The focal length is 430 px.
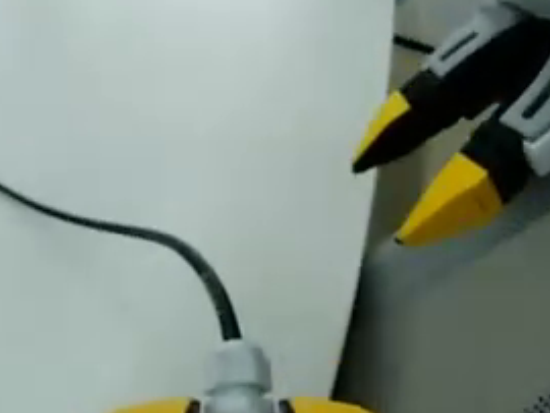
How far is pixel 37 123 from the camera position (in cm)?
36.2

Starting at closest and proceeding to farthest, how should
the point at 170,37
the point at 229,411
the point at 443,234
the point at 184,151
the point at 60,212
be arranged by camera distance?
the point at 229,411 → the point at 443,234 → the point at 60,212 → the point at 184,151 → the point at 170,37

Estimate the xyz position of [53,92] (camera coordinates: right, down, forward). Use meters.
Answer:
(-0.228, -0.120, 0.395)

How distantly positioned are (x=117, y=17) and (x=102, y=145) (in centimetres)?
27.2

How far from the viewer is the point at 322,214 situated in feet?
1.108

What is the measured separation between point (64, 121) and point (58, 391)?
25.7cm

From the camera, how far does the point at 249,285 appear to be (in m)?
0.287

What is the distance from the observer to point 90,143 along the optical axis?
0.354m

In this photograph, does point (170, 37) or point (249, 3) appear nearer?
point (170, 37)

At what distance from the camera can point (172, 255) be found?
0.962ft

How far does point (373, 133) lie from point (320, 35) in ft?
1.230

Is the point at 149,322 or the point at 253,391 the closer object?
the point at 253,391

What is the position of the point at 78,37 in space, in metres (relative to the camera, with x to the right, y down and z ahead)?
(-0.245, -0.216, 0.476)

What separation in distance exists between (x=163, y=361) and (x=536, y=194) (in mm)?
238

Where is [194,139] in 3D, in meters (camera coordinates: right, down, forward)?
(-0.071, -0.060, 0.375)

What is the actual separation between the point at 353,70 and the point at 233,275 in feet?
1.050

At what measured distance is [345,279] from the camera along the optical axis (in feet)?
0.986

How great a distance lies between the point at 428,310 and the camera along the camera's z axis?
249 millimetres

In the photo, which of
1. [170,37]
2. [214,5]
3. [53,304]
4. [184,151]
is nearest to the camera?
[53,304]

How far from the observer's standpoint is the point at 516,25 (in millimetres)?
181

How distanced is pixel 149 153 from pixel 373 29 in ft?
1.359

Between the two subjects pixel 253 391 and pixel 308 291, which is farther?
pixel 308 291

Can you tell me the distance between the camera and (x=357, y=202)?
0.352m
